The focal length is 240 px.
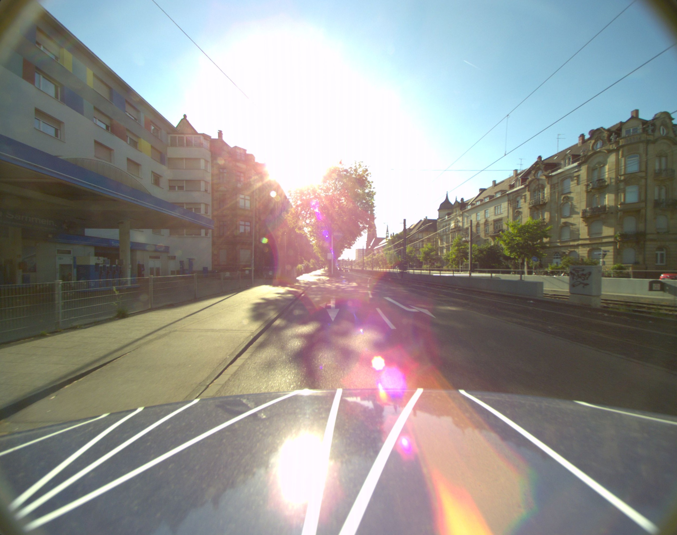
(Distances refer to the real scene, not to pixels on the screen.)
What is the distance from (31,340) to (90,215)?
11814mm

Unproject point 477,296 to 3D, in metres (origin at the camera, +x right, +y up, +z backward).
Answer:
(7.18, -1.37, -12.40)

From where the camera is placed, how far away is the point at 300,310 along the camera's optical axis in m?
9.30

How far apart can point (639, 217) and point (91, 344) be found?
156 feet

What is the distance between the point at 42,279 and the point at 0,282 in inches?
122

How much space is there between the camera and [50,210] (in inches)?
464

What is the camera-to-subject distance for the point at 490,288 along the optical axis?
12773 millimetres

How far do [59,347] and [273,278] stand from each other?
23695mm

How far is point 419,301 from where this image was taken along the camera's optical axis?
10494 millimetres

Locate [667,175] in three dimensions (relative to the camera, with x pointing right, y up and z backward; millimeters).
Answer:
(38742, 11198, -28117)

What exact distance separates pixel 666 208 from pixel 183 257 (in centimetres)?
5795

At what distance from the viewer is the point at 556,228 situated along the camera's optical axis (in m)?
37.2

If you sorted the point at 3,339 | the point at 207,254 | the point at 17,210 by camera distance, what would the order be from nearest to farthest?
the point at 3,339
the point at 17,210
the point at 207,254

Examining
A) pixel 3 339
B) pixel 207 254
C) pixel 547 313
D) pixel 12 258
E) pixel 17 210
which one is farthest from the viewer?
pixel 207 254

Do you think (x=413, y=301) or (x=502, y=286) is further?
(x=502, y=286)

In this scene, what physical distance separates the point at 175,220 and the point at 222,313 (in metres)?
9.42

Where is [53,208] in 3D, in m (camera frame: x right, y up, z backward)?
(-14.21, 3.06, -11.79)

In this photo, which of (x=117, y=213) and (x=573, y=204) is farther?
(x=573, y=204)

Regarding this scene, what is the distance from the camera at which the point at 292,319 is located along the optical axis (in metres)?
7.80

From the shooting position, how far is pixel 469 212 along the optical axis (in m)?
60.6

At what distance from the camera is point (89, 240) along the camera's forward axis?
19.7 metres

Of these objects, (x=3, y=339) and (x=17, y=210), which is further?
(x=17, y=210)

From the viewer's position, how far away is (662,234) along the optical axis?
28.2 meters
